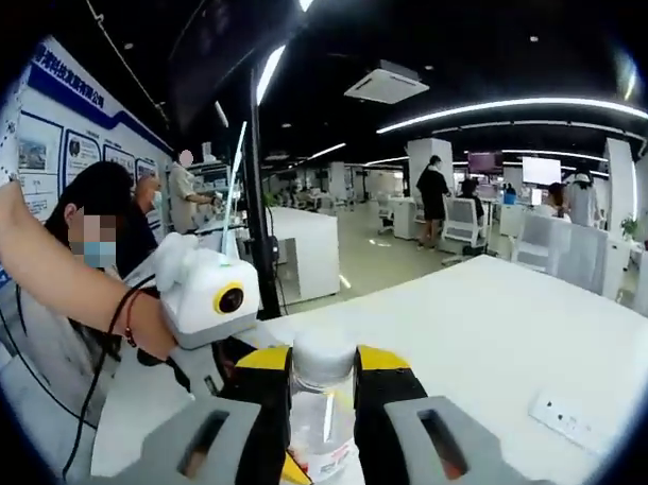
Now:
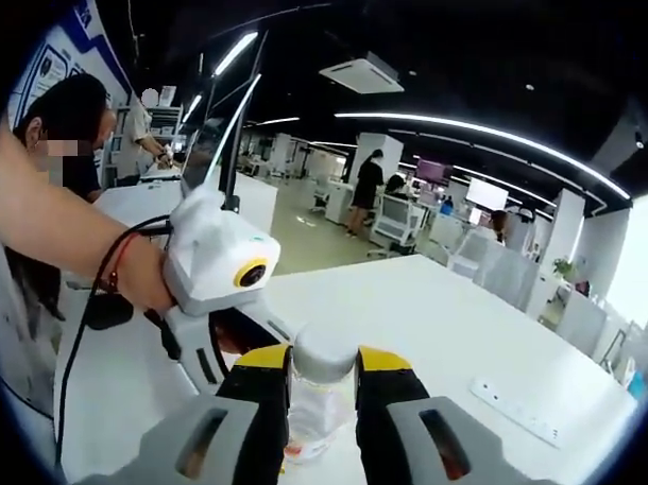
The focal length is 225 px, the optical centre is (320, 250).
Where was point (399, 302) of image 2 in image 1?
[457, 315]
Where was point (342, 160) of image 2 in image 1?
[399, 175]
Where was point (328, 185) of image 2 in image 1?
[390, 202]
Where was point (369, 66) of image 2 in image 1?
[387, 74]
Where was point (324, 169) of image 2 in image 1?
[384, 187]
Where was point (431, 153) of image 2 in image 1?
[477, 144]
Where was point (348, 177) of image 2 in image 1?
[409, 190]
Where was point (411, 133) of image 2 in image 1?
[454, 129]
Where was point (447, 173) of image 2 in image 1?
[499, 160]
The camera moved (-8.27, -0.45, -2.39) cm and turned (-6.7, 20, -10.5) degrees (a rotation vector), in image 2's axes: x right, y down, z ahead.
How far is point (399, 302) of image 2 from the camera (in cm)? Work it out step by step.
Same point in image 1: (457, 315)
Lens distortion: too large to triangulate
Depth by eye: about 51.0 cm
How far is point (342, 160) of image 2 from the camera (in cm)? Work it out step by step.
Same point in image 1: (399, 175)
Lens distortion: too large to triangulate
Depth by eye: about 501.7 cm
